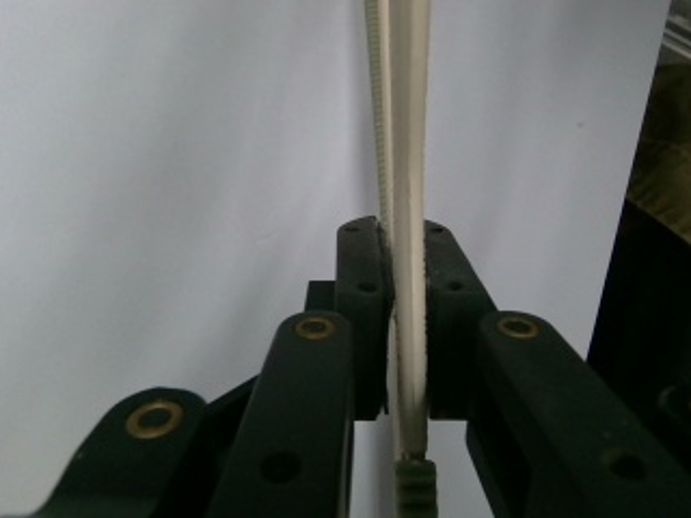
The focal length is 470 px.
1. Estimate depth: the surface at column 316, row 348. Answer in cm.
7.2 cm
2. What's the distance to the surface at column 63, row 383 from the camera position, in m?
0.137 m
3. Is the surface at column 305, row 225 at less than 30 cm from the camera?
Yes
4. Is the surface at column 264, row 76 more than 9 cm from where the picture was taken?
Yes
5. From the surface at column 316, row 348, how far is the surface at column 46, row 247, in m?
0.115 m
